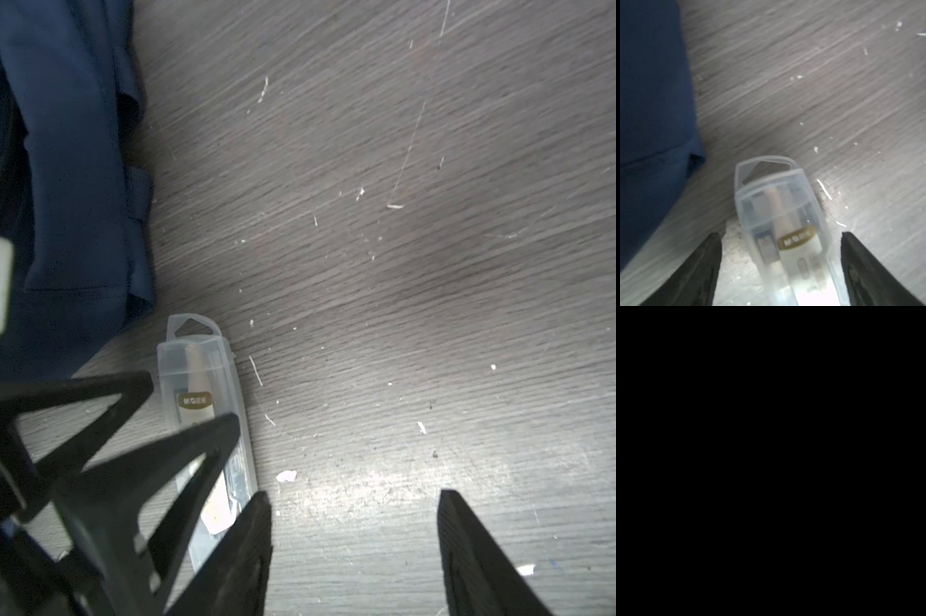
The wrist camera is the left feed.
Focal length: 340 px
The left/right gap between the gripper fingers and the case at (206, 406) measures 8.1 cm to the left.
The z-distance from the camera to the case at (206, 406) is 18.7 cm.
